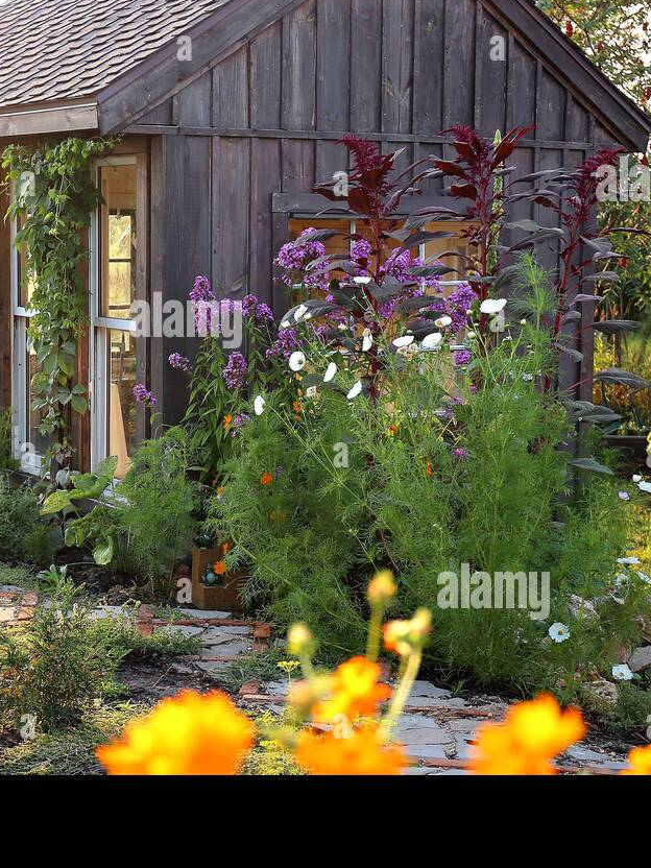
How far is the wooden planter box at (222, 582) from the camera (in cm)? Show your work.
Edge pixels: (216, 546), (216, 610)
Physical span ≈ 32.3 cm
Span in the image = 610 − 546 = 64 px
Focal length ≈ 1240 px
Distance from the camera = focal length × physical span ÷ span in the image = 1240 × 32.3 ÷ 64 = 625.8 cm
